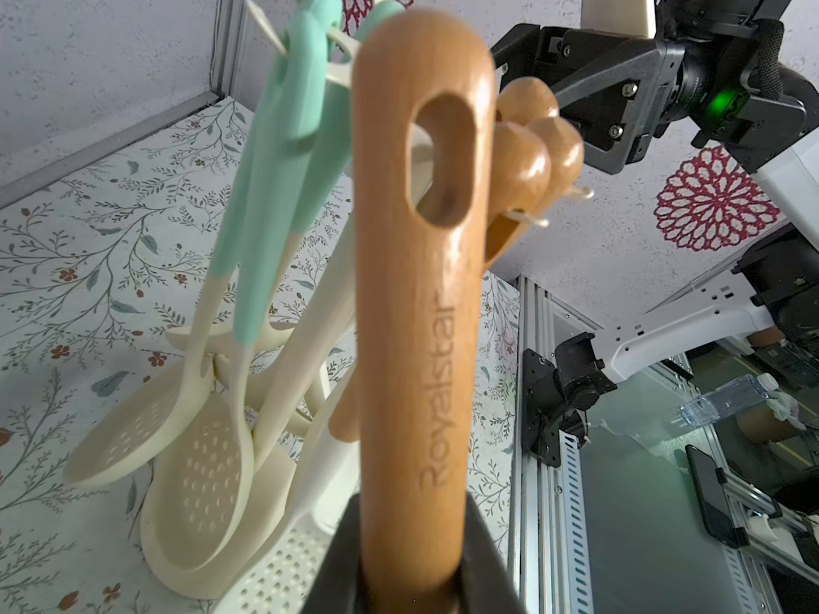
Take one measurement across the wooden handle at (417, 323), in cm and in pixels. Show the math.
Real size ≈ 1.7 cm
Opposite edges: (357, 323), (477, 323)
Apparent size = 477 - 357 = 120 px
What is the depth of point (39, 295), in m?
0.384
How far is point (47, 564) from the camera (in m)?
0.290
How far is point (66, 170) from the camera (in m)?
0.481
